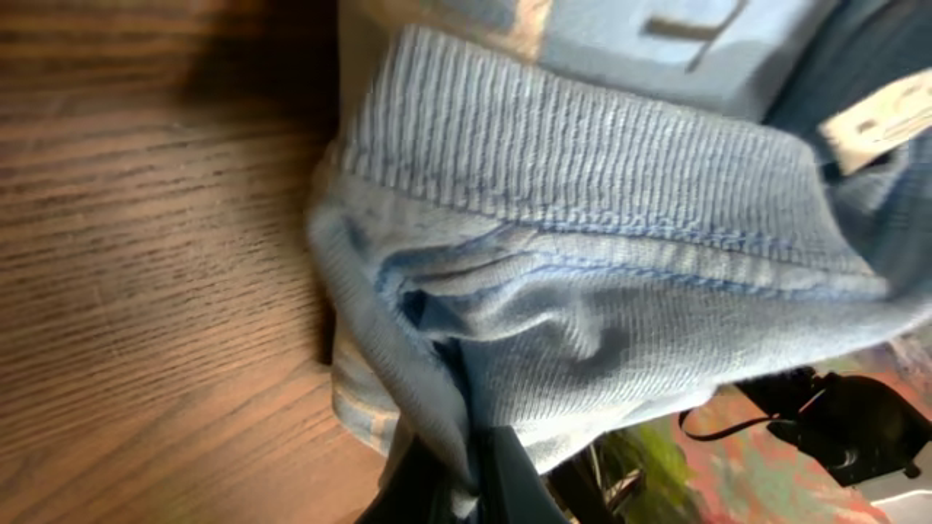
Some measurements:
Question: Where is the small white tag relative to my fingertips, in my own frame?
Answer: In gripper coordinates, the offset from the fingertips to the small white tag is 6.4 centimeters right, 6.1 centimeters up and 0.2 centimeters forward.

